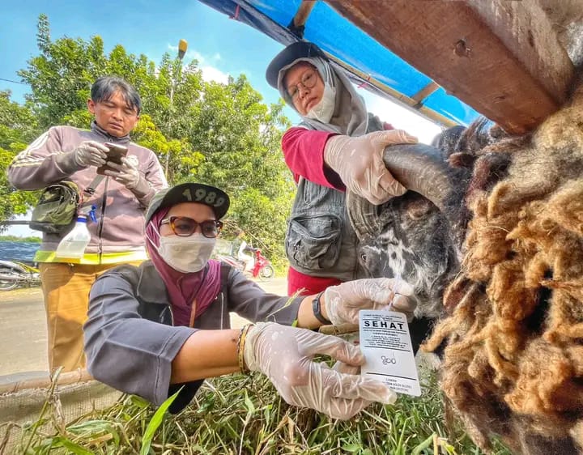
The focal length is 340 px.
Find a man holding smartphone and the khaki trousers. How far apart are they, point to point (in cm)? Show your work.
Man holding smartphone: pixel (107, 201), depth ≈ 151.0 cm
Khaki trousers: pixel (68, 309), depth ≈ 142.6 cm
Gap in the image plane ≈ 47.7 cm
Depth gap = 151.0 − 142.6 = 8.4 cm
Distance = √(gap in the image plane² + depth gap²) = √(47.7² + 8.4²) = 48.4 cm
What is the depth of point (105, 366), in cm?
85.8
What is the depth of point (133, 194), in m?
1.57
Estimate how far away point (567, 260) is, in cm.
44.4
